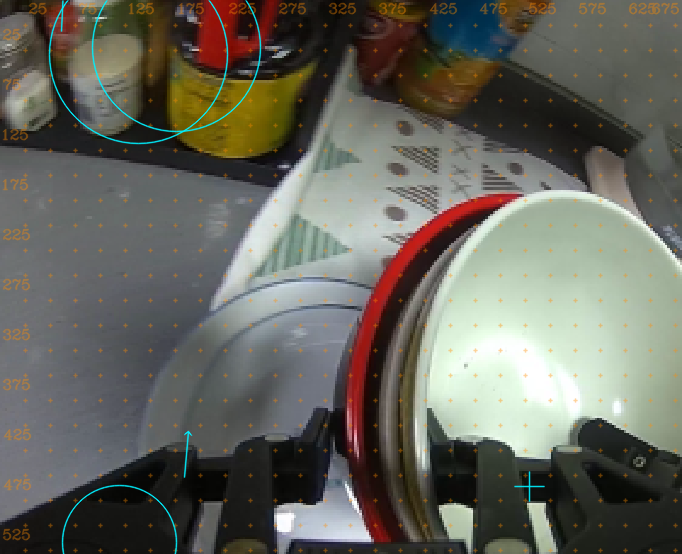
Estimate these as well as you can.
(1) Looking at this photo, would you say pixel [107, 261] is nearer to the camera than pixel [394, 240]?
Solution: yep
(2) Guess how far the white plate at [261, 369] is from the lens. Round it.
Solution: The distance from the camera to the white plate at [261, 369] is 26 centimeters.
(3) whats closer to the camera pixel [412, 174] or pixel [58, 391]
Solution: Between pixel [58, 391] and pixel [412, 174], the nearer to the camera turns out to be pixel [58, 391].
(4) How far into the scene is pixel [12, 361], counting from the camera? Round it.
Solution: The estimated depth of pixel [12, 361] from the camera is 23 centimeters.
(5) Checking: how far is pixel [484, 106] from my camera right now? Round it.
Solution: The depth of pixel [484, 106] is 42 centimeters.
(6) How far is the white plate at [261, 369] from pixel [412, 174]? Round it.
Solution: The straight-line distance between the white plate at [261, 369] and pixel [412, 174] is 21 centimeters.
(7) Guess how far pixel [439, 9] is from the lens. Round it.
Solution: The camera is separated from pixel [439, 9] by 32 centimeters.
